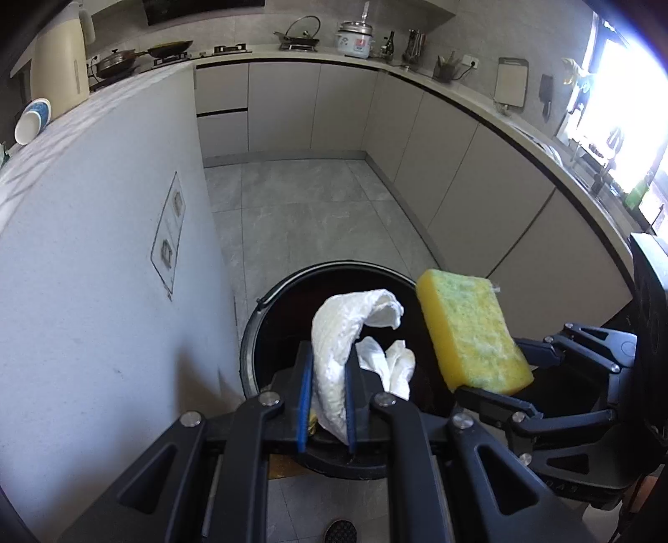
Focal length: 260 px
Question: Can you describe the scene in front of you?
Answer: I'm in a kitchen with pale cabinets along a curved-looking counter and a grey tiled floor. Below me is a round black bin, with crumpled white paper held at my gripper above it. Another black gripper on the right is holding a sponge, and a bright window is at the upper right.

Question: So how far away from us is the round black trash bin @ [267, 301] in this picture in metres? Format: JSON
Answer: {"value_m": 0.260}

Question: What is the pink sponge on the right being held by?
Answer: It's yellow, held by a black gripper.

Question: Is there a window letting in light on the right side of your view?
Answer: Yes, a bright window is at the upper right.

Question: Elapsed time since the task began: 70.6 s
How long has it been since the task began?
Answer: 70.6 s

